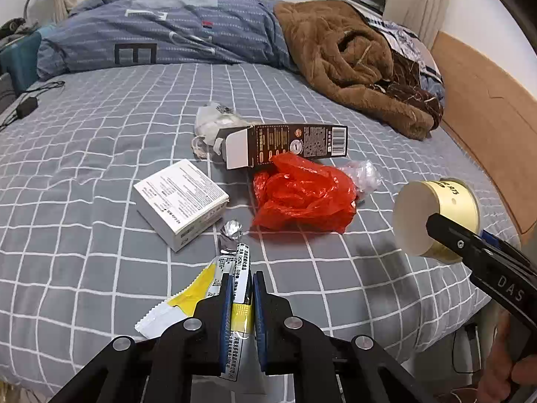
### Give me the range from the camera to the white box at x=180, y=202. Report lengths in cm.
20.3 cm.

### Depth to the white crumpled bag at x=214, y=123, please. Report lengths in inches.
12.1 in.

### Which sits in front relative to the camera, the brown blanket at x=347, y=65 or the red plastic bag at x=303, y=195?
The red plastic bag.

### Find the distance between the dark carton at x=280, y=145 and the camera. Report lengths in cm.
22.9 cm.

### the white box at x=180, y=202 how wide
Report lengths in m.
0.076 m.

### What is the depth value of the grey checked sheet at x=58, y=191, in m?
0.227 m.

